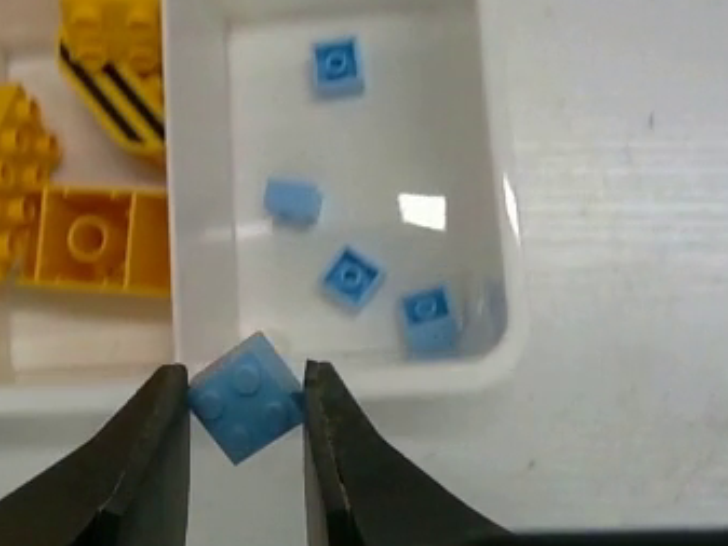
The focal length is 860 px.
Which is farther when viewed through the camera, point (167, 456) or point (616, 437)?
point (616, 437)

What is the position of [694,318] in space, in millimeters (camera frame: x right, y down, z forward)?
(102, 14, 275)

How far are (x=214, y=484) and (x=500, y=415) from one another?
98 mm

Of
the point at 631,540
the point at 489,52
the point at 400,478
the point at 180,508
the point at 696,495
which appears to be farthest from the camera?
the point at 696,495

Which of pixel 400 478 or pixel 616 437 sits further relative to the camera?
pixel 616 437

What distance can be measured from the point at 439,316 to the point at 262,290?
0.06 metres

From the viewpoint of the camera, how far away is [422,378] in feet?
0.62

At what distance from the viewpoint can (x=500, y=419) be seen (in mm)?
279

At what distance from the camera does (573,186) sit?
284 mm

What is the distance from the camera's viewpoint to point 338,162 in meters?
0.29

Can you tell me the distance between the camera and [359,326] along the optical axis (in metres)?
0.28

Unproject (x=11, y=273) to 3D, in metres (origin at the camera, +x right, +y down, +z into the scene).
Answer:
(-0.115, 0.000, 0.269)

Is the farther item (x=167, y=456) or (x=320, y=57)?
(x=320, y=57)

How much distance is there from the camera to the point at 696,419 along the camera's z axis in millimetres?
272

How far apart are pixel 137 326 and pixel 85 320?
20mm

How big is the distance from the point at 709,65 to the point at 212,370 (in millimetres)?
209

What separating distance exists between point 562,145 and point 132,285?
0.14 metres

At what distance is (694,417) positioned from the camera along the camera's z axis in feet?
0.89

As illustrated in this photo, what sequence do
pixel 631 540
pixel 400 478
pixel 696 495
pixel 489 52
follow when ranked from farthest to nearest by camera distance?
pixel 696 495 > pixel 489 52 > pixel 400 478 > pixel 631 540

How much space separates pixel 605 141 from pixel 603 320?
5.8 cm

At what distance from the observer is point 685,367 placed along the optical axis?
274 mm

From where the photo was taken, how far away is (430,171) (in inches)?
11.25

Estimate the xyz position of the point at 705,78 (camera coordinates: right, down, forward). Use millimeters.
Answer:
(108, -62, 282)
